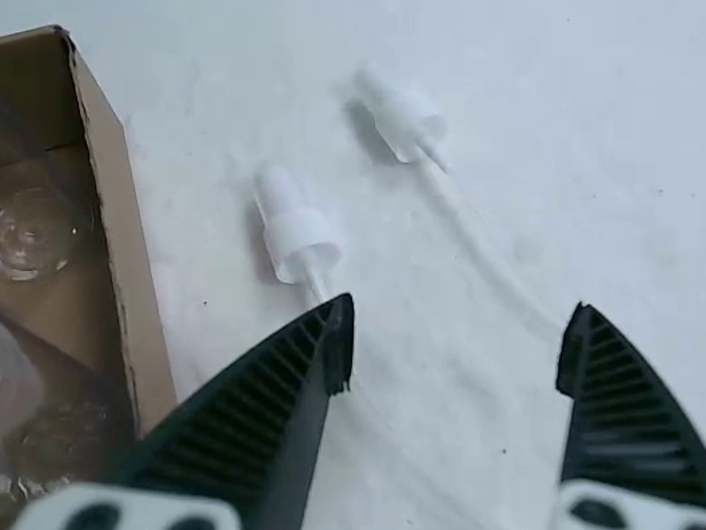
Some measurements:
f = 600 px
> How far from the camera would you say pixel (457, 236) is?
233 mm
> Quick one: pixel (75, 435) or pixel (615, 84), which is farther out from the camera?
pixel (615, 84)
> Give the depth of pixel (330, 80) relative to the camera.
274 mm
